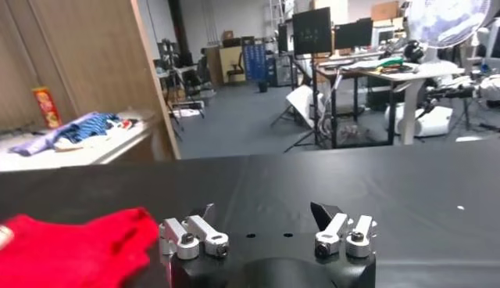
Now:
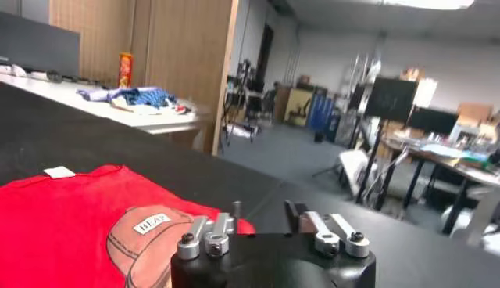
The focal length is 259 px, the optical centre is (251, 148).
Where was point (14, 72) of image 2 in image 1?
out of view
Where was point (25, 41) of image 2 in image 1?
out of view
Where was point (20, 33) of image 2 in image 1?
out of view
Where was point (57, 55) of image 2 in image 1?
out of view
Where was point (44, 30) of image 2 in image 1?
out of view
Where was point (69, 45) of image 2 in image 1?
out of view
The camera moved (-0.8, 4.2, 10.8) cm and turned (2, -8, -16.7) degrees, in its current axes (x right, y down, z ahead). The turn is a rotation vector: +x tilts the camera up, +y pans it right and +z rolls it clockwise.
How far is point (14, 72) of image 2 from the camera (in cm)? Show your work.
Same point in image 1: out of view, so can't triangulate
Depth by eye ~ 118.4 cm
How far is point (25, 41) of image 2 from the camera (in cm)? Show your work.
Same point in image 1: out of view, so can't triangulate
Depth by eye ~ 126.8 cm
